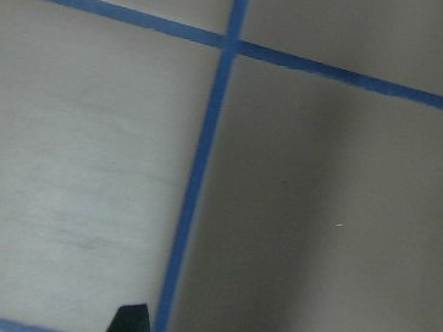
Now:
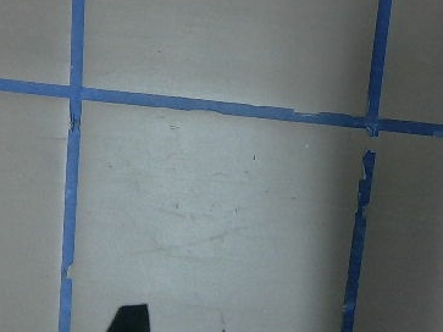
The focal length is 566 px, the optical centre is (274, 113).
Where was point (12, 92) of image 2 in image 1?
out of view
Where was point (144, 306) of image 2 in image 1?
on the gripper
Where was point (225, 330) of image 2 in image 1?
out of view
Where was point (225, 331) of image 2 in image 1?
out of view
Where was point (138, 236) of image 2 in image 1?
out of view
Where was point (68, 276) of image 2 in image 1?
out of view
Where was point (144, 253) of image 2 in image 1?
out of view
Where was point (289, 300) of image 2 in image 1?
out of view
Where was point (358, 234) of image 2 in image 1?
out of view
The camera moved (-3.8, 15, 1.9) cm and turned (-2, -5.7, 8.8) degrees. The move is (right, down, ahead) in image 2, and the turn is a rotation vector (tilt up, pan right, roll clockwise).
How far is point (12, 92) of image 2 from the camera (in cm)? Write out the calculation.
In image 1: out of view, so can't triangulate
Estimated depth ≈ 45.2 cm
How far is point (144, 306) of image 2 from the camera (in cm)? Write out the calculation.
In image 1: it moves with the camera, so can't triangulate
Estimated depth ≈ 14.4 cm
